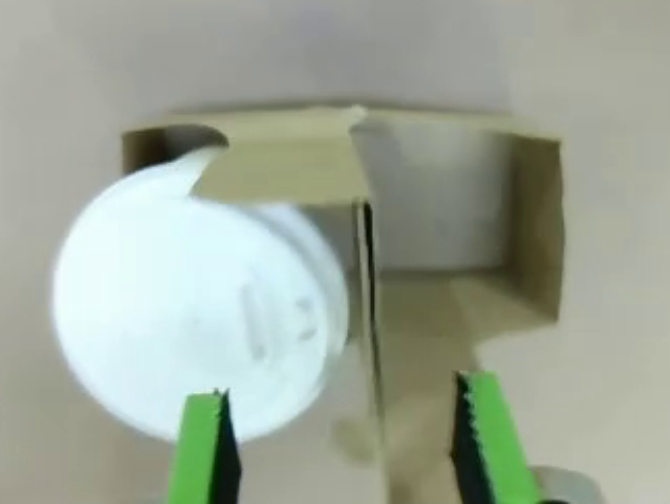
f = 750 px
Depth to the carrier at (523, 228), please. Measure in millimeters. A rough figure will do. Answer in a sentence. The carrier at (523, 228) has a depth from the camera of 380 mm.
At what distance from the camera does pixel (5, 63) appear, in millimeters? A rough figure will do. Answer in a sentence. The depth of pixel (5, 63) is 360 mm.
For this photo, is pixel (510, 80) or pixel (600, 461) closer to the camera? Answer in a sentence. Of pixel (600, 461) and pixel (510, 80), the one nearer the lens is pixel (510, 80).
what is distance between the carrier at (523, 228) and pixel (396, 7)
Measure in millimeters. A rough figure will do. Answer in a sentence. The Euclidean distance from the carrier at (523, 228) to pixel (396, 7) measures 129 mm.
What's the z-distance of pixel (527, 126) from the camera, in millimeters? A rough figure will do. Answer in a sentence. Seen from the camera, pixel (527, 126) lies at a depth of 376 mm.
